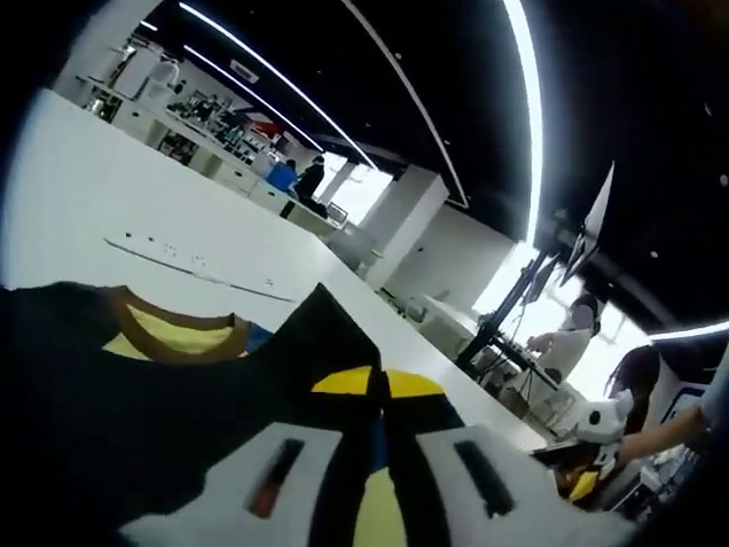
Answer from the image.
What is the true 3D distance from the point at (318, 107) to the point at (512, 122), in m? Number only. 3.803
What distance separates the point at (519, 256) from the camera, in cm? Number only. 407.7
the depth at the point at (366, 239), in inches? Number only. 116.0
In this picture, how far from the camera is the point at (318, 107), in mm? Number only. 4069
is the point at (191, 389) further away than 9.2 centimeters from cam Yes.
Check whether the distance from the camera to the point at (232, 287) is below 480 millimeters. Yes.
